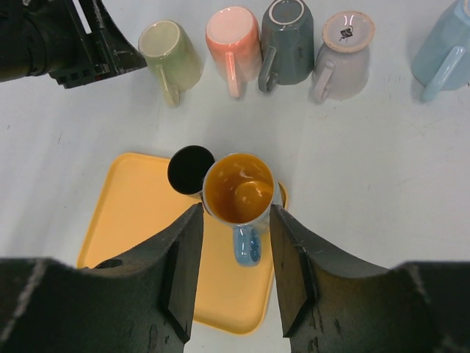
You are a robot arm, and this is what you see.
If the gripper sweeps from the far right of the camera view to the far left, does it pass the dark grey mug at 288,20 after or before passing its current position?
before
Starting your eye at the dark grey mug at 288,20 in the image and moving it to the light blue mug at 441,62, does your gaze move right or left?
right
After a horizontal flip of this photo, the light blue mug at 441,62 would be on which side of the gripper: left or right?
left
